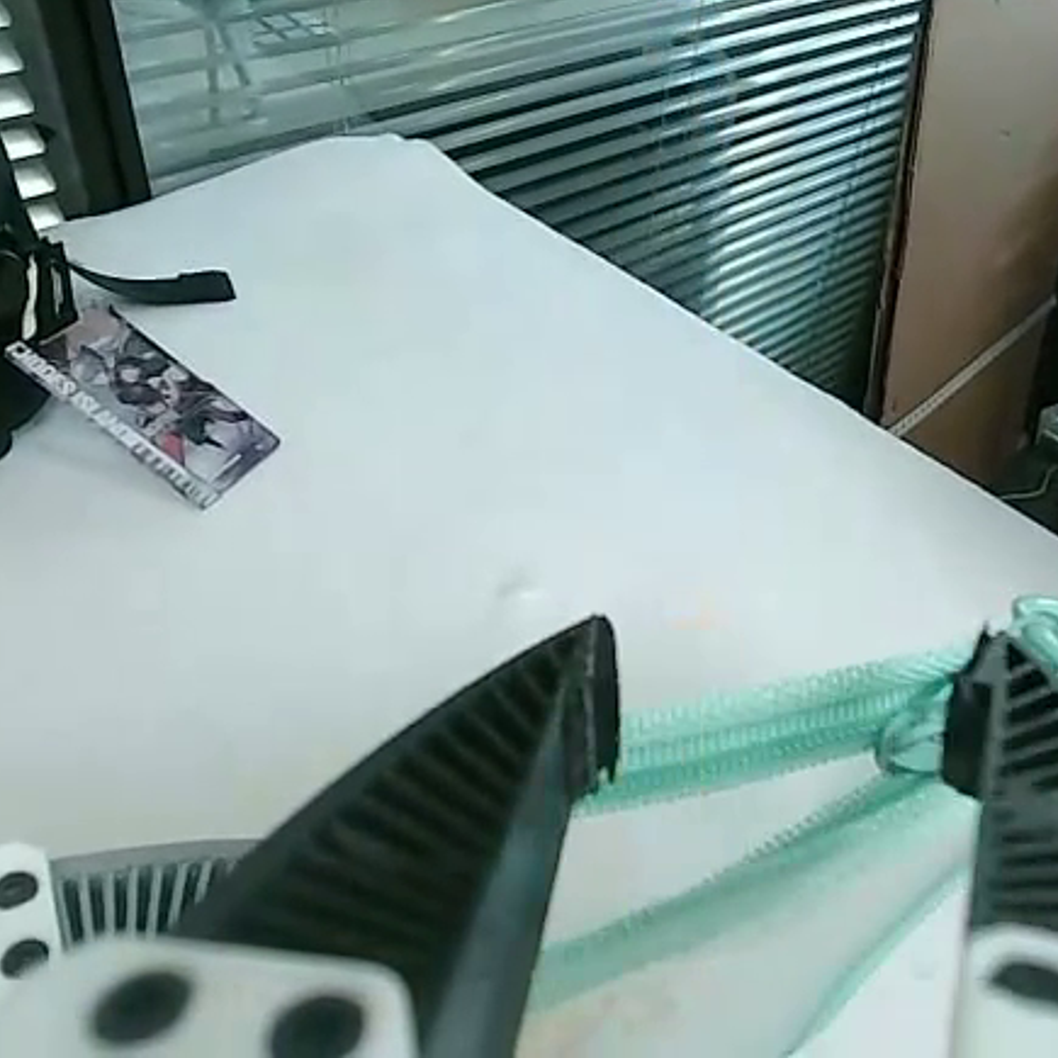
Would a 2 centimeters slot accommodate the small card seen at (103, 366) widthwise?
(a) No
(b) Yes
(a)
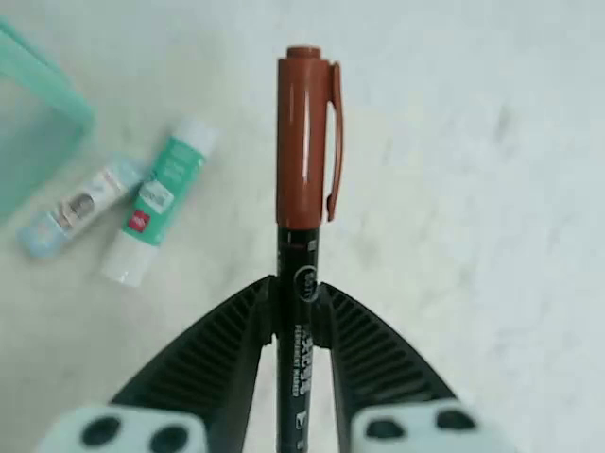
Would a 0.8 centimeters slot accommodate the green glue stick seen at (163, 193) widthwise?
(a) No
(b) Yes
(a)
